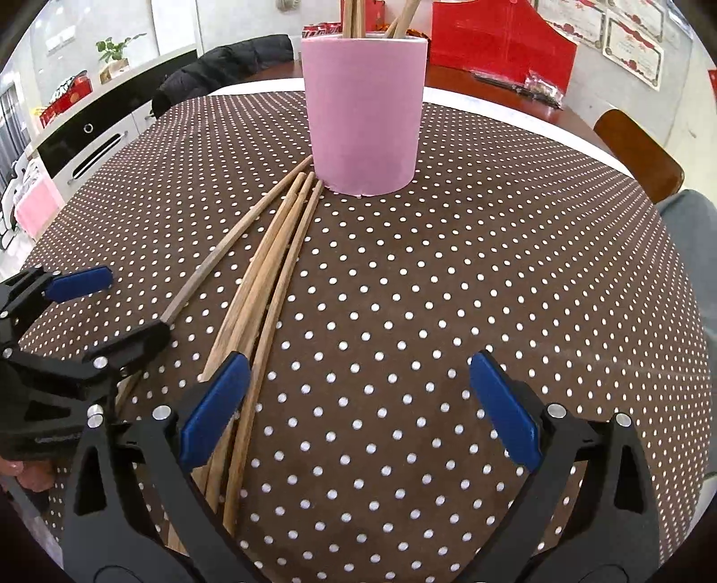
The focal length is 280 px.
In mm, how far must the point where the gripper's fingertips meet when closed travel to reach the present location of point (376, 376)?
18

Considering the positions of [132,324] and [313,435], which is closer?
[313,435]

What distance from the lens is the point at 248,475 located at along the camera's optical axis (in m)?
0.09

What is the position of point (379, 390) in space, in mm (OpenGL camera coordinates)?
(8, -48, -110)

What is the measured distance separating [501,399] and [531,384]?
44mm

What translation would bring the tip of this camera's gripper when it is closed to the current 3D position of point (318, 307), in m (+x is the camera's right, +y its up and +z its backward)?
(-0.022, 0.021, -0.007)

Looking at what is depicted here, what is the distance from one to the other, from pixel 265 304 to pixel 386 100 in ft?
0.43

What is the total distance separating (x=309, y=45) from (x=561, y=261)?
0.21 m

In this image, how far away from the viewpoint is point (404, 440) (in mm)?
97

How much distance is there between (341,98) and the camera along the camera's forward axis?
5.23 inches

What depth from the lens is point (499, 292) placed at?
138 millimetres

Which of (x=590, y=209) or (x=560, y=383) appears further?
(x=590, y=209)

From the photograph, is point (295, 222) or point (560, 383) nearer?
point (560, 383)

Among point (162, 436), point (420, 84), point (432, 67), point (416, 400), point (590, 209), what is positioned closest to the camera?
point (162, 436)

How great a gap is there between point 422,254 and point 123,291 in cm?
20.1

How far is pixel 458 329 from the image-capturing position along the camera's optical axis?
126 millimetres

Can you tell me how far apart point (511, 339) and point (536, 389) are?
3.0cm

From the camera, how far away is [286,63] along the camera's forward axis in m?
0.58

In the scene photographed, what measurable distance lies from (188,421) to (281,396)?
0.166 ft

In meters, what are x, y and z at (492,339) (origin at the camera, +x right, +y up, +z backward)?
(0.065, -0.031, -0.122)

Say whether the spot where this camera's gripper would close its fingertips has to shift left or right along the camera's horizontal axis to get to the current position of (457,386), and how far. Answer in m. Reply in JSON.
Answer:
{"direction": "right", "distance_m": 0.042}

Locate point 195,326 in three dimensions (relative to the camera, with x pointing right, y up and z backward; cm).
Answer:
(-8.8, -2.6, -12.7)

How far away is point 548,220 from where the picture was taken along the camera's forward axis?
0.18 m

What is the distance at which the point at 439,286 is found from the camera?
0.14 metres

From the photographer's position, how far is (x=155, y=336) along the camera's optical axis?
4.35 inches

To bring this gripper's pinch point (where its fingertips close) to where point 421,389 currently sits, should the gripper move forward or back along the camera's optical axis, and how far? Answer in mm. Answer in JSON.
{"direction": "back", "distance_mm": 19}

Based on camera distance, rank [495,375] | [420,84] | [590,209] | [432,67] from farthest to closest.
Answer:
[432,67] > [590,209] > [420,84] > [495,375]
